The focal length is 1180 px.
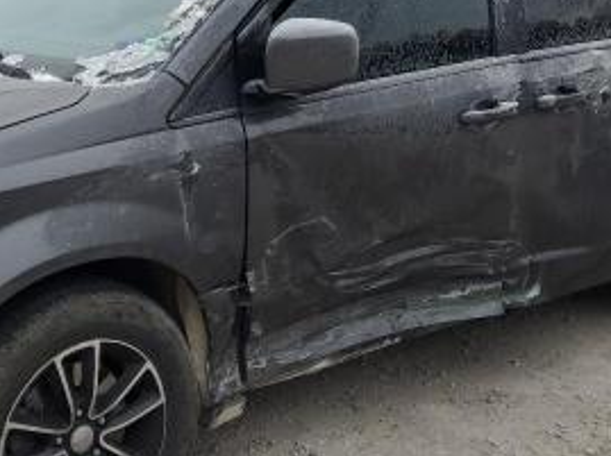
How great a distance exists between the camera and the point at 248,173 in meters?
3.20

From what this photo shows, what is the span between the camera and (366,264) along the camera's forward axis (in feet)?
11.8

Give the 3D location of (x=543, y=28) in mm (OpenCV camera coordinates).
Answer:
(816, -694, 4189)

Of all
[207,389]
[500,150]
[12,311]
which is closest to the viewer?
[12,311]

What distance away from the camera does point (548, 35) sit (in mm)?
4204

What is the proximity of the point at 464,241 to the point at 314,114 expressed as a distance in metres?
0.83

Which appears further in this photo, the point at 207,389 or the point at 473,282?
the point at 473,282

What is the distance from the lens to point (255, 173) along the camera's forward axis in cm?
322

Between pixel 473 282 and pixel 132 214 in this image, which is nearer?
pixel 132 214

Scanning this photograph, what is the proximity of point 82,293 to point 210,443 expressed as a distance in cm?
111

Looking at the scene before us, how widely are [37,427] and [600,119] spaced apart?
243cm

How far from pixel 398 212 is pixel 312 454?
2.71ft

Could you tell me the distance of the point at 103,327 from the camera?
289cm

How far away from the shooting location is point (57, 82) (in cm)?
310

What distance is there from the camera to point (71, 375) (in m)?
2.92

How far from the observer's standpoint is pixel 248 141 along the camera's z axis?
10.5ft

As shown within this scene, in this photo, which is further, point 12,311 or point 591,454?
point 591,454

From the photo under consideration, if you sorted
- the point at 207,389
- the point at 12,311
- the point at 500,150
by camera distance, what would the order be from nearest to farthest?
the point at 12,311, the point at 207,389, the point at 500,150

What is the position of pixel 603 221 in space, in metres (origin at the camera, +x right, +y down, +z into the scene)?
(1.07, -0.03, 4.49)

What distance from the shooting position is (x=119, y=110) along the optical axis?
297cm

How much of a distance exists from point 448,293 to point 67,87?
1.53 m

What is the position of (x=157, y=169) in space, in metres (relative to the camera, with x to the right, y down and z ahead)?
(-0.38, -0.15, 2.98)

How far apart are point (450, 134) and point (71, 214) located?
1.43 meters
